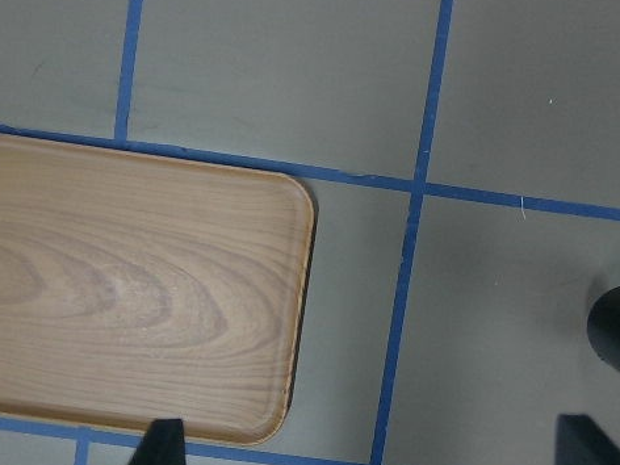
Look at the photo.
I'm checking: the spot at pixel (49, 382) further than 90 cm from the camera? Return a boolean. false
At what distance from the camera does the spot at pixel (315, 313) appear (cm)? about 50.4 cm
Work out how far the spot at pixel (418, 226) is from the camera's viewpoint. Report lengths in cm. about 49.7 cm
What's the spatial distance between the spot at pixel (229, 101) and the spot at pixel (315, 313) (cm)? about 18.6 cm
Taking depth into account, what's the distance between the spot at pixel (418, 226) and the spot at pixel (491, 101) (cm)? about 11.8 cm
